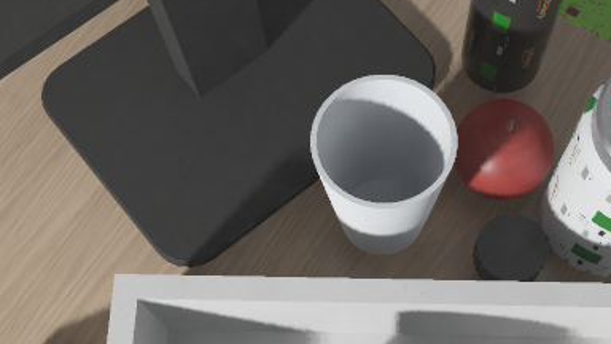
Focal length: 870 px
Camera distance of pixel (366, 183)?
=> 55.3 cm
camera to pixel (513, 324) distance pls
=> 48.0 cm
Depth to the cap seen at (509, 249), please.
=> 51.0 cm
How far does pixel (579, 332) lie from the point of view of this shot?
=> 49.1 cm
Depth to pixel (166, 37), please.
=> 54.0 cm
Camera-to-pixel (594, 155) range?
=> 42.2 cm
